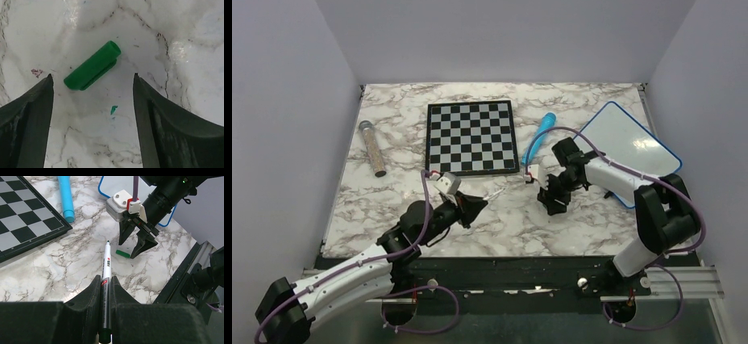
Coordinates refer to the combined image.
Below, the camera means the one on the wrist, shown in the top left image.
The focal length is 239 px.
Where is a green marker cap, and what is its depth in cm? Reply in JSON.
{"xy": [92, 65], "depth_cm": 15.6}
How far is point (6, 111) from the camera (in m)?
0.091
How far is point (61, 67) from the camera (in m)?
0.165
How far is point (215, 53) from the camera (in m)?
0.147
